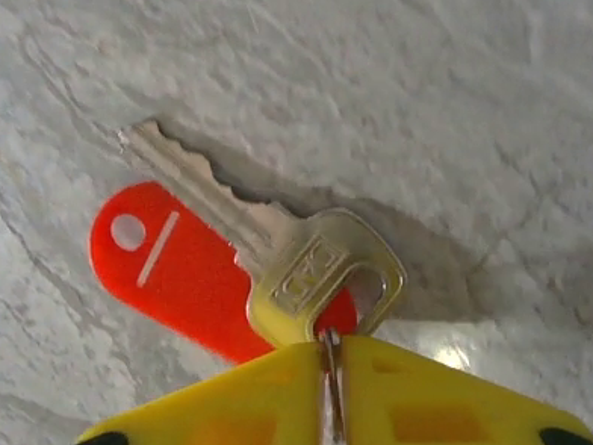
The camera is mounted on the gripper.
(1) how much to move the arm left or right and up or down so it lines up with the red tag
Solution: 1 inch left / 0 inches up
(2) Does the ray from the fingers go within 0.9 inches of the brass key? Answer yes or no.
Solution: yes
